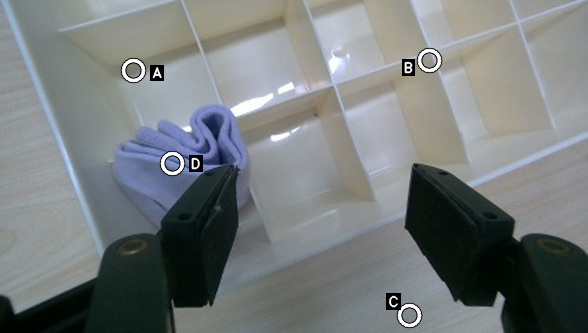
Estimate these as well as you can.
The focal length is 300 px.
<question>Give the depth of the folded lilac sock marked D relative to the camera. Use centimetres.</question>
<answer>11.8cm</answer>
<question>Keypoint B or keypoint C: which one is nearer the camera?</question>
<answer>Keypoint B</answer>
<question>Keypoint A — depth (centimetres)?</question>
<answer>18.2cm</answer>
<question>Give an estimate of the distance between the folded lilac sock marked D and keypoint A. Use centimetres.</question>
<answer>10.0cm</answer>
